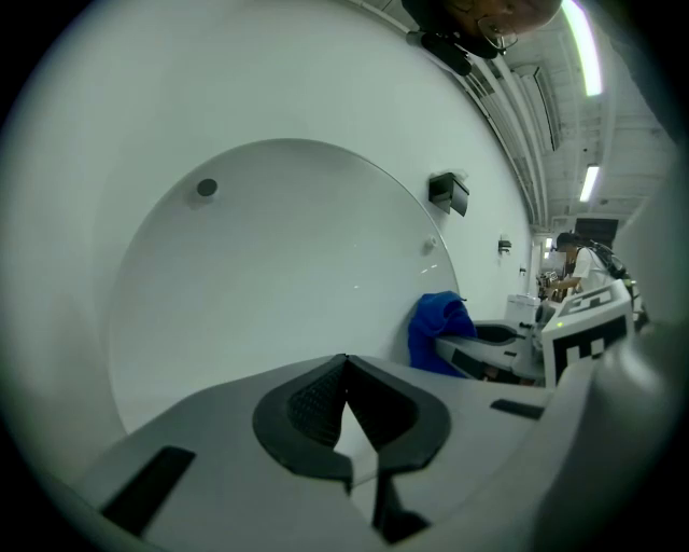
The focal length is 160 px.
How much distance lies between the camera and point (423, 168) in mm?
550

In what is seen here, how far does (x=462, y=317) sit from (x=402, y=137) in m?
0.667

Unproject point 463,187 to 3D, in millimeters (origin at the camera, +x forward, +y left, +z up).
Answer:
(533, -490, 367)

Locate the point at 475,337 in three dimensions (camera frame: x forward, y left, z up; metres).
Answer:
(0.135, -0.134, -0.064)

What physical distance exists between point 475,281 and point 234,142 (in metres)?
1.291

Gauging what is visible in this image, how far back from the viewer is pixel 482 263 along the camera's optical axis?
0.902m

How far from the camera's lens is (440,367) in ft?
0.520

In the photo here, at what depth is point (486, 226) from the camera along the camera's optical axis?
34.85 inches

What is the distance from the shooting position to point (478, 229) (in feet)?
2.703

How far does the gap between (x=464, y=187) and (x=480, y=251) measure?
0.548 m

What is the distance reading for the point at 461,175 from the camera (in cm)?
48.0

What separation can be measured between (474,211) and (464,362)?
3.415ft

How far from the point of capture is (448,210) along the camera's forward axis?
0.636m

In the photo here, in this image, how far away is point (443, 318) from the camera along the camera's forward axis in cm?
16.2

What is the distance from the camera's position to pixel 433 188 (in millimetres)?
566

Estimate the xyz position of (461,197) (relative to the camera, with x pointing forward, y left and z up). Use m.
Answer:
(0.536, -0.471, 0.316)
